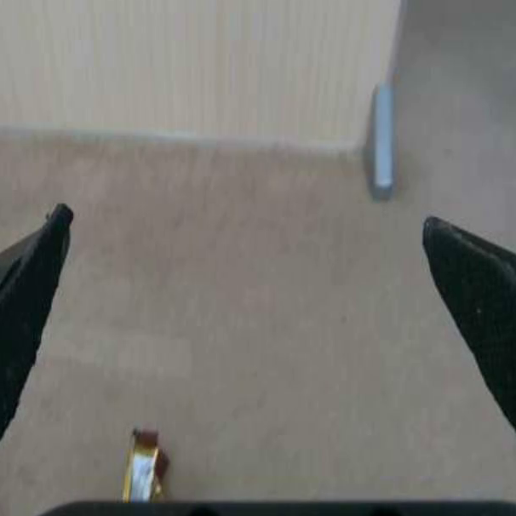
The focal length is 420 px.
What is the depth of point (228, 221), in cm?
73.3
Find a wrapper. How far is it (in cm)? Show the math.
Position in the image: (145, 474)
Edge pixels: (127, 465), (166, 470)
Size in pixels = √((166 - 127)² + (470 - 465)²) = 39 px
Physical size ≈ 4.0 cm
Depth = focal length · physical size / size in pixels = 420 · 4.0 / 39 = 43.1 cm
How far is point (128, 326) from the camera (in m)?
0.585
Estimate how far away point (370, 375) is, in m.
0.536
